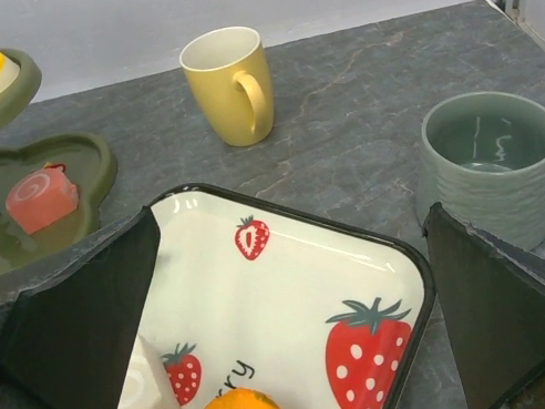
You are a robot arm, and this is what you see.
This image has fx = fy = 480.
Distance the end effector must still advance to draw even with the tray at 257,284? Approximately 0.080 m.
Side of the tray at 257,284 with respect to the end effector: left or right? Left.
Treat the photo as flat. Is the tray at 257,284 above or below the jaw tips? Below.
